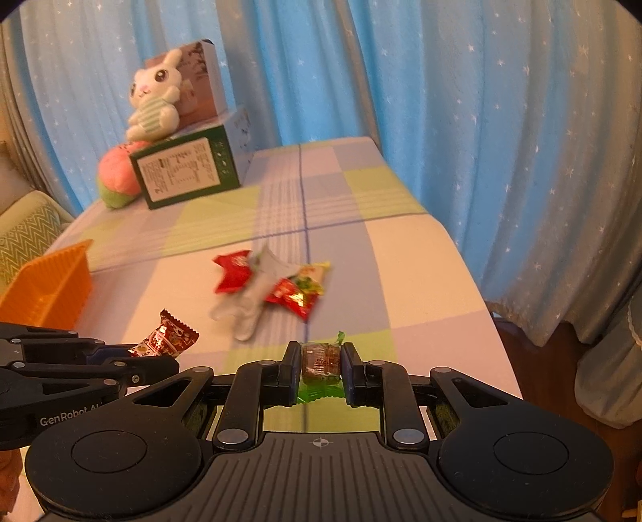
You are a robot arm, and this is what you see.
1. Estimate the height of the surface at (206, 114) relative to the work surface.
about 0.14 m
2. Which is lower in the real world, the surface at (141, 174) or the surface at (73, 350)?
the surface at (141, 174)
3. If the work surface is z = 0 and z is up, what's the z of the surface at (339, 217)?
about 0.00 m
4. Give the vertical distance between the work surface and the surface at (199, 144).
about 0.10 m
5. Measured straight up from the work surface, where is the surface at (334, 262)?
about 0.00 m
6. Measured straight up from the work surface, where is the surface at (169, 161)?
about 0.09 m
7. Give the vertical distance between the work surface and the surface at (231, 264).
about 0.02 m
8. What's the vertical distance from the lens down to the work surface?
about 0.22 m
